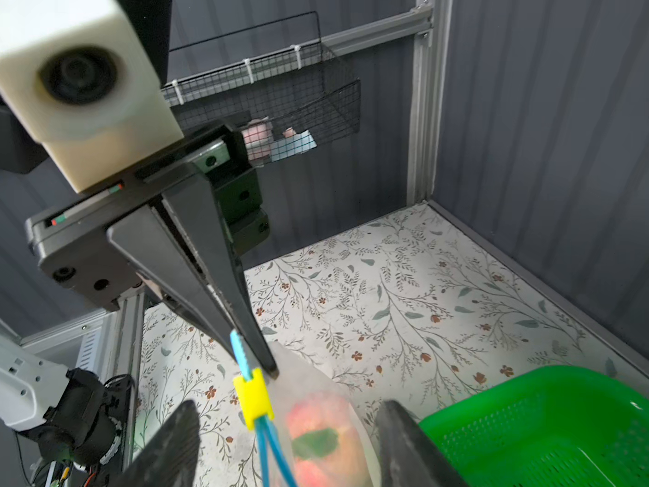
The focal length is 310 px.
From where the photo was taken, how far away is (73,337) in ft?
2.020

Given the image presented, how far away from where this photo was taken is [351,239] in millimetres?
739

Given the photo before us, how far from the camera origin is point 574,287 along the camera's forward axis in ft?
1.788

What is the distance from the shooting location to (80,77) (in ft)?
0.222

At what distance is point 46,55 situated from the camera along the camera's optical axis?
58mm

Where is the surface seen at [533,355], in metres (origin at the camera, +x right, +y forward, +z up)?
(0.303, 0.494, -0.154)

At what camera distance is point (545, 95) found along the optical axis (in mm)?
495

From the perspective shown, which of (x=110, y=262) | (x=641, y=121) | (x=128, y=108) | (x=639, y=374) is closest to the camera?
(x=128, y=108)

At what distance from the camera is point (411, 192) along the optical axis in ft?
2.677

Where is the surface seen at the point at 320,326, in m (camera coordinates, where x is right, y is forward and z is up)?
(-0.012, 0.573, -0.142)

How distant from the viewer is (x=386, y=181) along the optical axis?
31.18 inches

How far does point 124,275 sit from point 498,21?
629mm

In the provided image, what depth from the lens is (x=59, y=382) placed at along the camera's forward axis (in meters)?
0.366

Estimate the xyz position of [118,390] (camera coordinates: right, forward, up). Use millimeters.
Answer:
(-363, 509, -240)

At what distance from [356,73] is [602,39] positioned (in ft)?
1.171

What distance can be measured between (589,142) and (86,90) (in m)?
0.580

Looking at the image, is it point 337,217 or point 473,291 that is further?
point 337,217

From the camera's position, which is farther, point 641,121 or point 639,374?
point 639,374

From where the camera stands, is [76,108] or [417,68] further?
[417,68]

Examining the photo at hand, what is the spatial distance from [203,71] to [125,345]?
508 mm

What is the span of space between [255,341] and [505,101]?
2.008 ft

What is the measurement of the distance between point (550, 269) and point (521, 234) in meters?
0.072

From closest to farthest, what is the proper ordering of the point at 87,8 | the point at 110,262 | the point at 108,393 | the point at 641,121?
the point at 87,8, the point at 110,262, the point at 641,121, the point at 108,393
